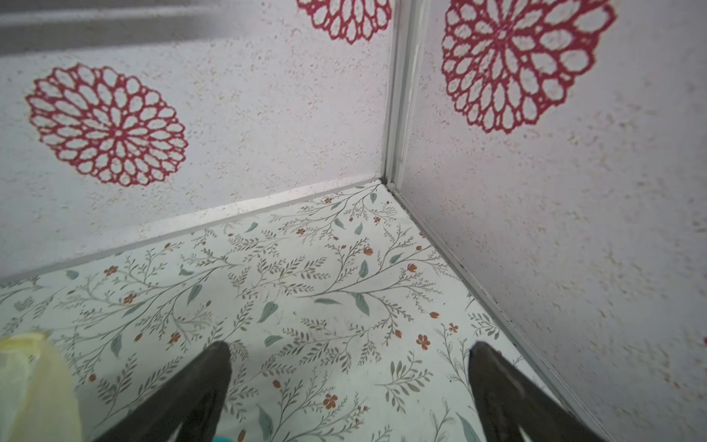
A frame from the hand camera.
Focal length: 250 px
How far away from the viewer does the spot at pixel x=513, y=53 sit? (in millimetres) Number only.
282
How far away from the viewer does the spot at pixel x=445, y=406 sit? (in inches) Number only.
10.5
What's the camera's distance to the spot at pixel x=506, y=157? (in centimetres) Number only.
32.2
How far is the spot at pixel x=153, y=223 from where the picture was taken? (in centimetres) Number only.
46.1
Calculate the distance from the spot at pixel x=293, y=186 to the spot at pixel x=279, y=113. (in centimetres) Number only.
14.7
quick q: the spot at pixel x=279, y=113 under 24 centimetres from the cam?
no
